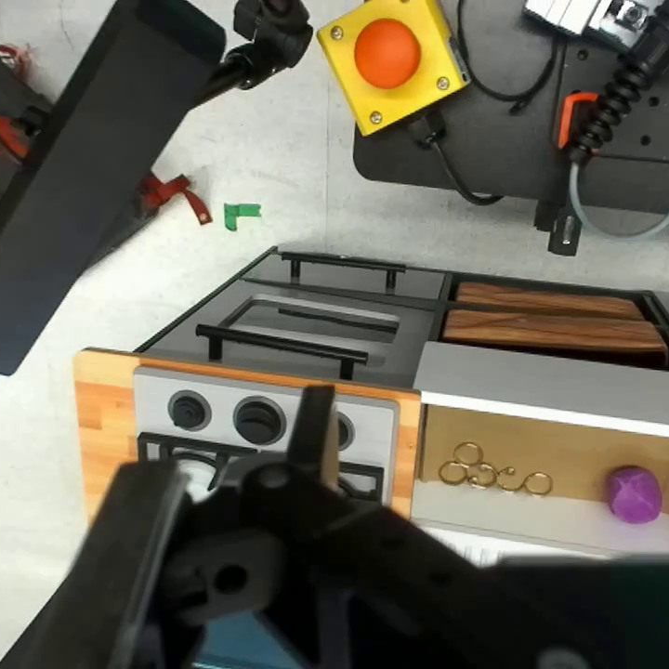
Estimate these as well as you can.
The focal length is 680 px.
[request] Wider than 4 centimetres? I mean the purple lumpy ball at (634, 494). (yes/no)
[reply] yes
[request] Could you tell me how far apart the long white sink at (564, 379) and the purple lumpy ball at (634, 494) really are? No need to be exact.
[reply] Roughly 15 centimetres.
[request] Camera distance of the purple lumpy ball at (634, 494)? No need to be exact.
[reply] Its depth is about 79 centimetres.
